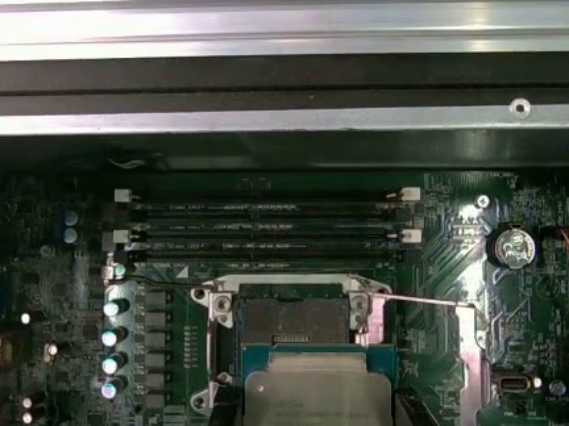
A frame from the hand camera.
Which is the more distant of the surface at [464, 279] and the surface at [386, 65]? the surface at [464, 279]
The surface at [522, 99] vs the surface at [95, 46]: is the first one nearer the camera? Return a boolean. true
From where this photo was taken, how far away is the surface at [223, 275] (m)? around 0.270 metres
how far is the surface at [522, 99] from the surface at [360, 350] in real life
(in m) around 0.082 metres
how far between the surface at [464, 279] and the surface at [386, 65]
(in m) around 0.174 metres
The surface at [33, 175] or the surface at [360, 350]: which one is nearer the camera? the surface at [360, 350]
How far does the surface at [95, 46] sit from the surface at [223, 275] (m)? around 0.155 metres
